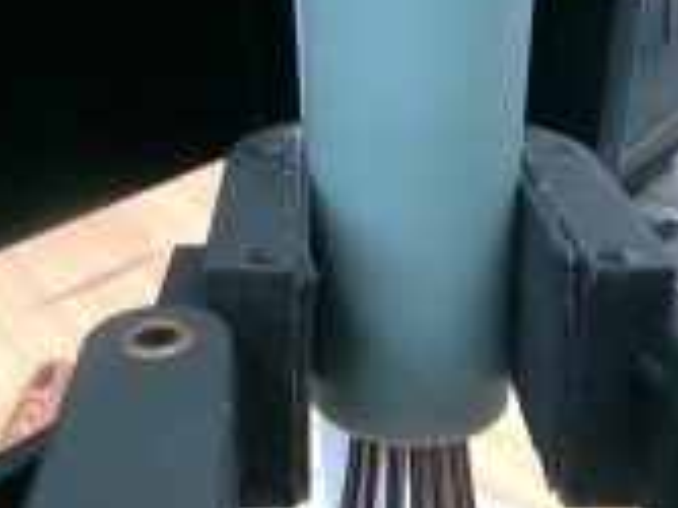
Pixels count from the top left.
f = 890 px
Which of the spot at 627,396 and the spot at 265,91 is the camera farther from?
spot at 265,91
What depth would a depth sensor at the camera report for the spot at 391,184, in inches? Number only.
3.3
Distance, the spot at 574,6 to the spot at 286,205, in inches? Number only.
57.4
